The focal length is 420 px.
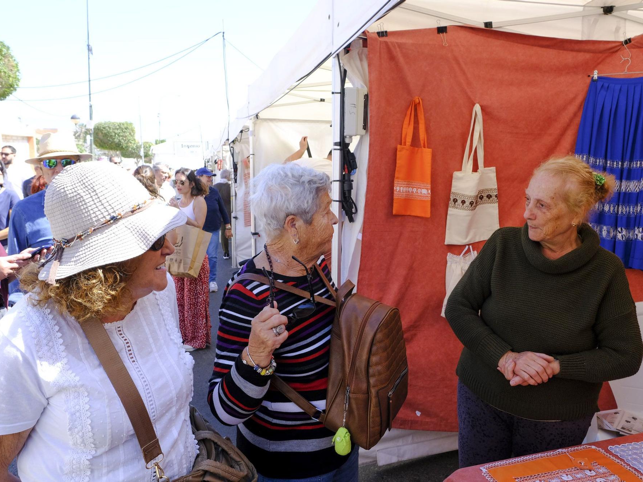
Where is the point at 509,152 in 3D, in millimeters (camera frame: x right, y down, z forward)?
(1194, -562, 2647)

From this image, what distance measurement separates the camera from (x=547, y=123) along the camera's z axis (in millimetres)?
2649

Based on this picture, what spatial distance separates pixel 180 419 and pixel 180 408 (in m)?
0.03

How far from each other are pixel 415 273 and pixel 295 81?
1.90 m

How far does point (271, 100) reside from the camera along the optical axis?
446cm

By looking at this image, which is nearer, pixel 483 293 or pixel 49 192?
pixel 49 192

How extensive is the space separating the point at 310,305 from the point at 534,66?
7.44 ft

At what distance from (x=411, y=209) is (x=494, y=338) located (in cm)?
102

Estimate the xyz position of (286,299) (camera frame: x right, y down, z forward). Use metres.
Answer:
(-0.12, 0.19, 1.39)

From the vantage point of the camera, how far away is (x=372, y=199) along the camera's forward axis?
8.27 ft

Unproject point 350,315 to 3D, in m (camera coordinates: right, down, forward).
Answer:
(0.09, 0.24, 1.36)

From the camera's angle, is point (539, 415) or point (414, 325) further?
point (414, 325)

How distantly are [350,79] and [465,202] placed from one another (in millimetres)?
1029

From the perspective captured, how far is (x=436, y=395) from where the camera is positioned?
8.96ft

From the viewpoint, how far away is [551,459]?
1274 millimetres

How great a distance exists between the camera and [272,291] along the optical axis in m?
1.32

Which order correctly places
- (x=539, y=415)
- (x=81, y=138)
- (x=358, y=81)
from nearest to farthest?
(x=539, y=415) < (x=358, y=81) < (x=81, y=138)

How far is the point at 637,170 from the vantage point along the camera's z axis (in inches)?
99.6

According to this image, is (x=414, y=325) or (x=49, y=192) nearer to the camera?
(x=49, y=192)

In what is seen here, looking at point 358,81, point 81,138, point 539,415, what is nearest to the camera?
point 539,415

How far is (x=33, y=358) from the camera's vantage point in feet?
3.21

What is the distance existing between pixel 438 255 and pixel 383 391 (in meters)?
1.50

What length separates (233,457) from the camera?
1.24 meters
